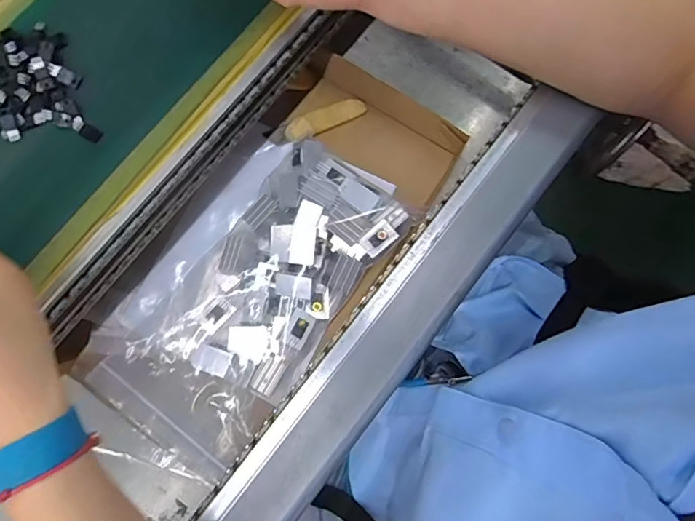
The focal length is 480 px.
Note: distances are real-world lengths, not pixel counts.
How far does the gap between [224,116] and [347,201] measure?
121mm

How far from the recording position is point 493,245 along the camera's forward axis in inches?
13.39

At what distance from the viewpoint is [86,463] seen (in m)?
0.24

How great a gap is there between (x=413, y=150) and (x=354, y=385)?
0.25 m

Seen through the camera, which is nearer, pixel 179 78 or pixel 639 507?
pixel 639 507

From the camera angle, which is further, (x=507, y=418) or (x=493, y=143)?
(x=493, y=143)

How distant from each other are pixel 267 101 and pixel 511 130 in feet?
0.62

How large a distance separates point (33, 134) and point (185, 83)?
11.8 centimetres

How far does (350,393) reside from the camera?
0.31 meters

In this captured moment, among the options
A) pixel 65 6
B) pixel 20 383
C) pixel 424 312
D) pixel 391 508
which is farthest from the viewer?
pixel 391 508

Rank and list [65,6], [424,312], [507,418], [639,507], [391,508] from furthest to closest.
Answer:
[391,508], [65,6], [424,312], [507,418], [639,507]

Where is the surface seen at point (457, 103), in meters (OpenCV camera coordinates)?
(0.107, -0.155, 0.488)

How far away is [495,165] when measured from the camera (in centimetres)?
34.8

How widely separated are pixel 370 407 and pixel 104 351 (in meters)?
0.24

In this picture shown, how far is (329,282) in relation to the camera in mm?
411

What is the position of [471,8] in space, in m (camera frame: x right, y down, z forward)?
(0.077, -0.158, 0.310)

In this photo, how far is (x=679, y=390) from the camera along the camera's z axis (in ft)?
0.74

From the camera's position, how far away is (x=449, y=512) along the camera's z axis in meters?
0.27

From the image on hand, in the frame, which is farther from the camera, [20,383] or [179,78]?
[179,78]

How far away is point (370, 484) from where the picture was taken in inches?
18.39

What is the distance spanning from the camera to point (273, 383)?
405 mm

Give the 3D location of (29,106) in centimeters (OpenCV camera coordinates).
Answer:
(-23.1, -11.2, 33.2)

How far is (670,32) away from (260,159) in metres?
0.31
